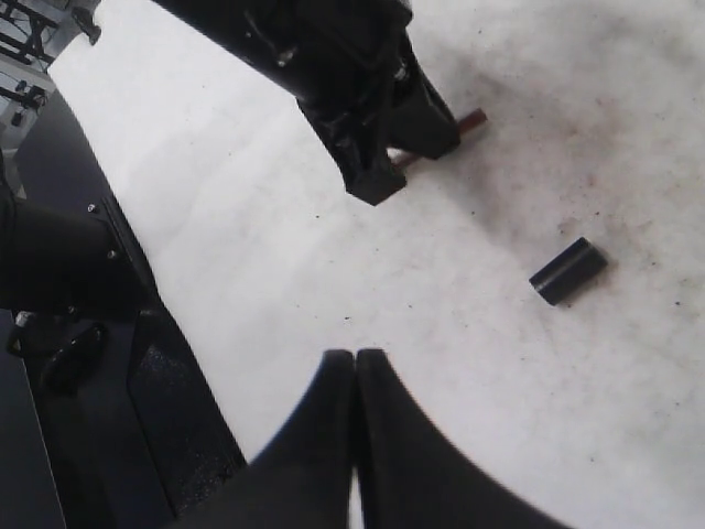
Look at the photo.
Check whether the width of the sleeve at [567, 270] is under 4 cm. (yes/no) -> Yes.
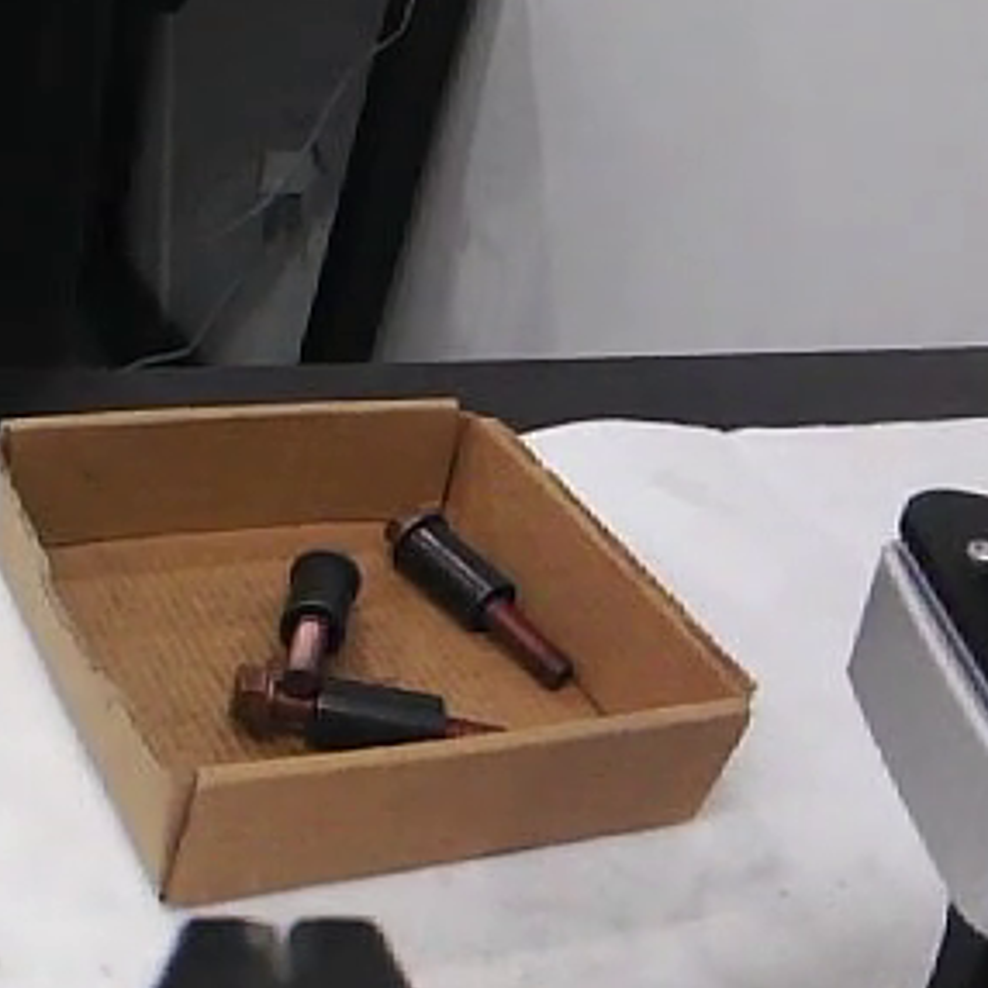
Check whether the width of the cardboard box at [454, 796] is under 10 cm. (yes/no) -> No.
